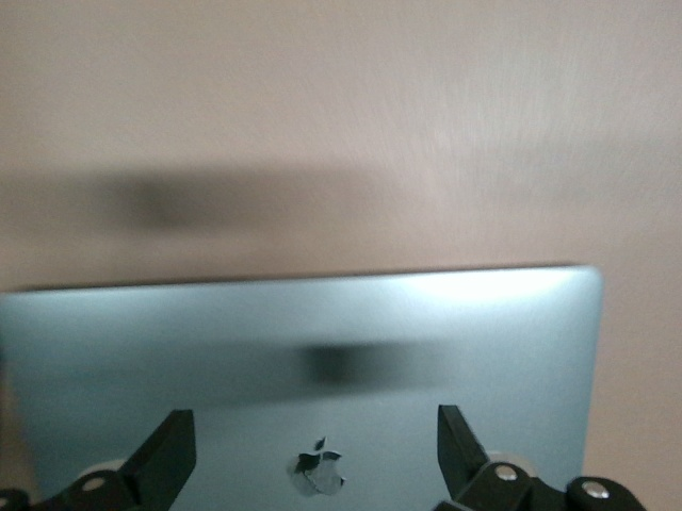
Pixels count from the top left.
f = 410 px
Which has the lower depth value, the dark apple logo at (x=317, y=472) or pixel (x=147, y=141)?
pixel (x=147, y=141)
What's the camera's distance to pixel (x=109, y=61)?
about 18.6cm
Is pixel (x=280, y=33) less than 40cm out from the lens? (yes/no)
yes
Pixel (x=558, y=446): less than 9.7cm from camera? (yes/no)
no
